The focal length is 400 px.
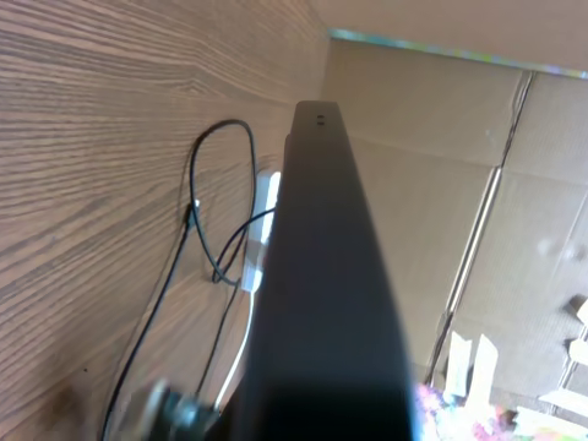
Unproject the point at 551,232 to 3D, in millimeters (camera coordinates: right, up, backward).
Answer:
(583, -26, -901)

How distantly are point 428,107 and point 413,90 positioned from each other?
5.1 centimetres

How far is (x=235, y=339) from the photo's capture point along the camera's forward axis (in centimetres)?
69.5

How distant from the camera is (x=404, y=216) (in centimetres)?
97.0

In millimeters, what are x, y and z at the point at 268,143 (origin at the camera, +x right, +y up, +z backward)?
(-39, 119, -619)

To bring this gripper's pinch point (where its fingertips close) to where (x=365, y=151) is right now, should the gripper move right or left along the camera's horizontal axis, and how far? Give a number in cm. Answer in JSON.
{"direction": "right", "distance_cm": 17.3}

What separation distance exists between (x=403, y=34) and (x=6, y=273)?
0.811 meters

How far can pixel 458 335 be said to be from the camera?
1.008 meters

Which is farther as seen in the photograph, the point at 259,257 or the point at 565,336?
the point at 565,336

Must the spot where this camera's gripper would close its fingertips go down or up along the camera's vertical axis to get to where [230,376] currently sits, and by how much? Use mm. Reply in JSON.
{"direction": "down", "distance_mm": 251}

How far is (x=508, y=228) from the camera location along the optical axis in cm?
92.2

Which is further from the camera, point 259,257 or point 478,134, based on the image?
point 478,134

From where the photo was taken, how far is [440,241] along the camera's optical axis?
0.965m

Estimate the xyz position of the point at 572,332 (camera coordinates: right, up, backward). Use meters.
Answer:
(0.661, -0.266, -0.943)

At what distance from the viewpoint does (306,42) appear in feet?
2.300

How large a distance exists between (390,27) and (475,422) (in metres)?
0.996

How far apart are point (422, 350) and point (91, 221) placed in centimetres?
96.9

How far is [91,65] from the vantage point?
231mm

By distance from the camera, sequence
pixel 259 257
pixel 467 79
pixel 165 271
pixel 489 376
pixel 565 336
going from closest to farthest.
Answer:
pixel 165 271
pixel 259 257
pixel 467 79
pixel 565 336
pixel 489 376

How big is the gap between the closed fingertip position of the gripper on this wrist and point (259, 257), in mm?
546

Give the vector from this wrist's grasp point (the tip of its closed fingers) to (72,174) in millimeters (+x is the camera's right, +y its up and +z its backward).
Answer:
(-132, 62, -142)

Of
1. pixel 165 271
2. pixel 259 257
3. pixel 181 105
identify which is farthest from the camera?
pixel 259 257

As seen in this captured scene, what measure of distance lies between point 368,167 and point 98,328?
2.524ft

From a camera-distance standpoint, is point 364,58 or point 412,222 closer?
point 364,58

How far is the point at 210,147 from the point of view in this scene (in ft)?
1.375

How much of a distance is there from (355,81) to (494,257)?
528mm

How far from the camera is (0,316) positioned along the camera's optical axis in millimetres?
209
